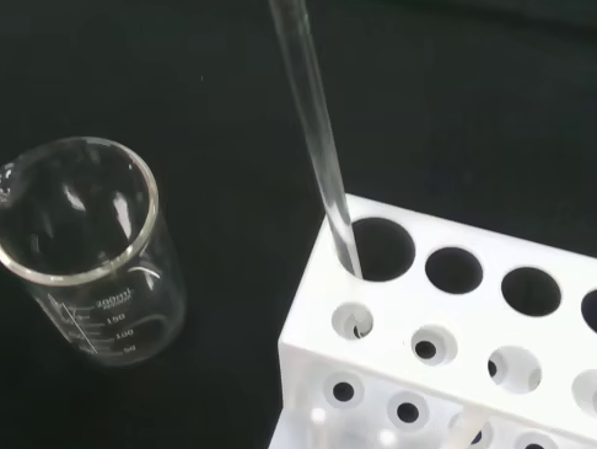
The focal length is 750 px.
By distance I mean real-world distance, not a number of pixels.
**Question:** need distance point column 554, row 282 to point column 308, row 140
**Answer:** 4.8 inches.

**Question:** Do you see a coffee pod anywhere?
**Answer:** No.

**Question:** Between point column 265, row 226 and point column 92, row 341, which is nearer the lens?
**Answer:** Point column 92, row 341.

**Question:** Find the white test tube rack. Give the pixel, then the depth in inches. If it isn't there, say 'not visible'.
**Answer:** column 488, row 386, 10.3 inches

